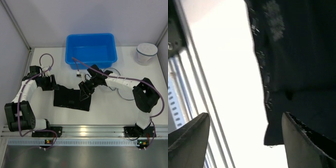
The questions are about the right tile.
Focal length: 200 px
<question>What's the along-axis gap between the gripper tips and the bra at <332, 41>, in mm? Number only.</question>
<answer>69</answer>
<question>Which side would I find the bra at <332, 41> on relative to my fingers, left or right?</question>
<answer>right</answer>
